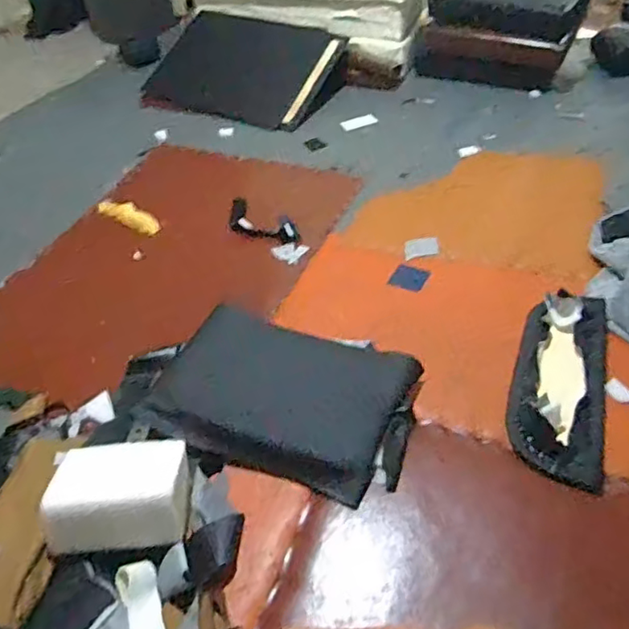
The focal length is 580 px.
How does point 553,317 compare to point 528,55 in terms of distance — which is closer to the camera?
point 553,317

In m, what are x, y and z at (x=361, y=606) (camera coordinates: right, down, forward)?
(0.072, 0.422, 0.866)

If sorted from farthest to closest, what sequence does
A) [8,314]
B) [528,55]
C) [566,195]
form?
[528,55] → [566,195] → [8,314]

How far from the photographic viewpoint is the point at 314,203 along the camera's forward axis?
1.60 metres

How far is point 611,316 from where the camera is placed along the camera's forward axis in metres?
1.15

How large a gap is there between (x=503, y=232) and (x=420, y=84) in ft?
1.90

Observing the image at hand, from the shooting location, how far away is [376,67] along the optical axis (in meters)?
1.93

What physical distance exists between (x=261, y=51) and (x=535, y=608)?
1853 mm

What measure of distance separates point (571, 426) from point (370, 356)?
385mm

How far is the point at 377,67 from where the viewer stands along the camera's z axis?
1923mm

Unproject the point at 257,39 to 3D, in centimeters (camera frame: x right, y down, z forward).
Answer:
(-19.5, -96.5, 203.0)

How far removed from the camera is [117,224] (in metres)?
1.54

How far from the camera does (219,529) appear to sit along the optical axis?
93.9 centimetres

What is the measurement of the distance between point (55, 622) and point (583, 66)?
1936 mm

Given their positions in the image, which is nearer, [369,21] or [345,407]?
[345,407]

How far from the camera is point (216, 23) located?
207.9 cm

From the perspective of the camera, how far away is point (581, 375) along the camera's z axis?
1029 mm

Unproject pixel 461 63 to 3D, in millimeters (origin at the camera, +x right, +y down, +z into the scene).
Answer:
(495, -846, 1874)

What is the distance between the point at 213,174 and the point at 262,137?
28.3 cm

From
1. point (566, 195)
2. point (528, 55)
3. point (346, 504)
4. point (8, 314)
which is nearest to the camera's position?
point (346, 504)

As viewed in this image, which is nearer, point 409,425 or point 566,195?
point 409,425

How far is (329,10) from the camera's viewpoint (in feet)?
6.41

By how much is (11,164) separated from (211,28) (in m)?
0.81
